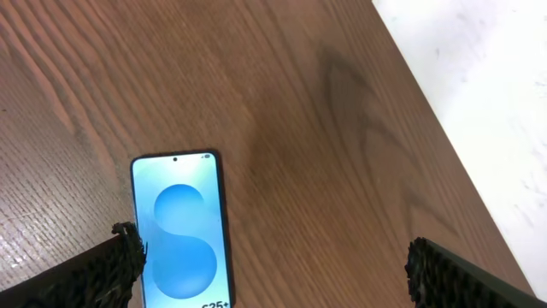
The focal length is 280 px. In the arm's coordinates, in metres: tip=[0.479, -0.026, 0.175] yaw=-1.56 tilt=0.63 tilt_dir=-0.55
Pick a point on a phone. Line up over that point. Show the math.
Phone: at (182, 231)
Going straight down, the gripper lands at: (206, 201)
Offset right in the picture ≈ -0.020 m
Offset up in the picture ≈ -0.027 m
Picture right, in the arm's axes = (cos(yaw), sin(yaw)) = (cos(-1.56), sin(-1.56)) = (0.011, -1.000)
Picture up, in the arm's axes = (-sin(yaw), cos(yaw)) = (1.000, 0.011)
Move = offset right * picture right + offset up * picture up = -0.020 * (0.011, -1.000) + (-0.027) * (1.000, 0.011) = (-0.027, 0.020) m
Target = tip + move = (0.479, -0.026) + (-0.027, 0.020) = (0.452, -0.006) m
Distance to move = sqrt((-0.027)^2 + 0.020^2) = 0.034 m
Lined up to begin with (within 0.02 m)? 0.034 >= 0.02, so no
